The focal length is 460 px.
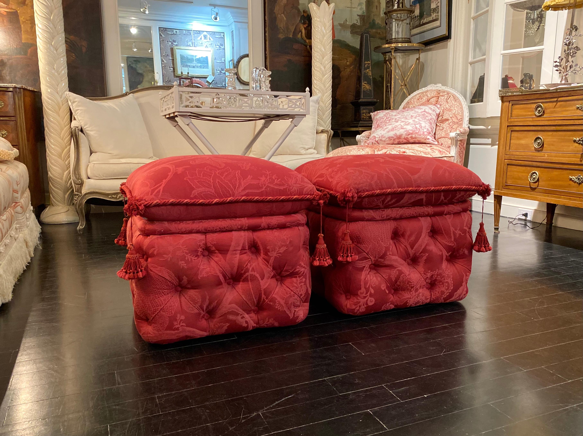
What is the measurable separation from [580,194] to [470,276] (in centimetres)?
103

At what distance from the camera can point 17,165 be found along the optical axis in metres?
2.76

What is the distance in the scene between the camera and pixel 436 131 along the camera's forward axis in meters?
3.99

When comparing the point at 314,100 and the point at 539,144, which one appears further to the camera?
the point at 314,100

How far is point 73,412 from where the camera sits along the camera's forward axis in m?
1.12

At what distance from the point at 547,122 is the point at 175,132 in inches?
119

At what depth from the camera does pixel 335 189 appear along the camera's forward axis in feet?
5.36

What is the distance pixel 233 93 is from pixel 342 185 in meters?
1.44

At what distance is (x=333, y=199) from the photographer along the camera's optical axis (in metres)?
1.65

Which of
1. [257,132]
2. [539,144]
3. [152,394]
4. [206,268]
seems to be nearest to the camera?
[152,394]

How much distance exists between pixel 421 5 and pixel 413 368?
15.0 ft

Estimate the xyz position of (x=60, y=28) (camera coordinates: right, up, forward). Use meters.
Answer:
(-1.90, 1.57, 3.77)

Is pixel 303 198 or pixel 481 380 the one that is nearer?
pixel 481 380

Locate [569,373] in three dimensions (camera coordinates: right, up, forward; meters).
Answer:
(0.80, -0.44, 1.31)

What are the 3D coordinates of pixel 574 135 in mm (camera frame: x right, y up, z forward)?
(1659, 484, 2676)

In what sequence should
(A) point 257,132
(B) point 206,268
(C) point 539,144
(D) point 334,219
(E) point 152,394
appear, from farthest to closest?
(A) point 257,132 → (C) point 539,144 → (D) point 334,219 → (B) point 206,268 → (E) point 152,394

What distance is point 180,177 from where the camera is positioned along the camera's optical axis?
142 cm

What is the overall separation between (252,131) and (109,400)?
11.8ft

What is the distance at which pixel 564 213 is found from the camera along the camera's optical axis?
332cm

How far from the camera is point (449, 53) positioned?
4.48m

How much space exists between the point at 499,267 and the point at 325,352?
134 centimetres

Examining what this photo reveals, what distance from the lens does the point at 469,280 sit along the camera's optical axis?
2.17m

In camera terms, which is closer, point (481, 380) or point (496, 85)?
point (481, 380)
